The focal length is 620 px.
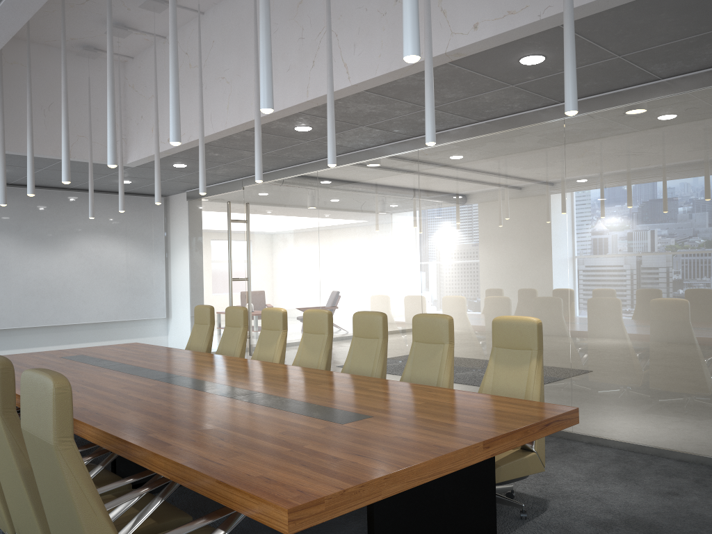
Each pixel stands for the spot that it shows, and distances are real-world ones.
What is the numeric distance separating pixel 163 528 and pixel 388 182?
226 inches

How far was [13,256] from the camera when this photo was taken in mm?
10769

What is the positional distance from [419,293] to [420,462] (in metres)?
5.09

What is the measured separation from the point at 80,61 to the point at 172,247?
15.6 feet

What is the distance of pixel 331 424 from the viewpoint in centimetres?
361

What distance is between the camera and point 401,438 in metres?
3.27

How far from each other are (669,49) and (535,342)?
101 inches

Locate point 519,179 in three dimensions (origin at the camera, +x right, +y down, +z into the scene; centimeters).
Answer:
(181, -97, 682)

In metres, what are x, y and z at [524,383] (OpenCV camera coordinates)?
(1.31, 0.90, 4.79)

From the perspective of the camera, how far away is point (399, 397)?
4.36 metres

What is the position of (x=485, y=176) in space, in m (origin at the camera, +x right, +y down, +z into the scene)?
(1.50, -1.05, 7.14)

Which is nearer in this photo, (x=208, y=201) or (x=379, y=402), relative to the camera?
(x=379, y=402)

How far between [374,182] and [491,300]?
2.44 meters

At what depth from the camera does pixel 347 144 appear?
8191 mm

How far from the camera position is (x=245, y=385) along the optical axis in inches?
196

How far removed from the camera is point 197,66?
300 inches

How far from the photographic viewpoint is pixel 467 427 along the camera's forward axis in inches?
136

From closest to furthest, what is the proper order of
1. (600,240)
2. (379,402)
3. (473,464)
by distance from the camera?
(473,464)
(379,402)
(600,240)

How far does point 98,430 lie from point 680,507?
13.4 feet

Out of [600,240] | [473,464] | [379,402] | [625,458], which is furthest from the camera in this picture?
[600,240]

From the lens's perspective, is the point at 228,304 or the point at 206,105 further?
the point at 228,304

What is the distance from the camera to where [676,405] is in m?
5.66
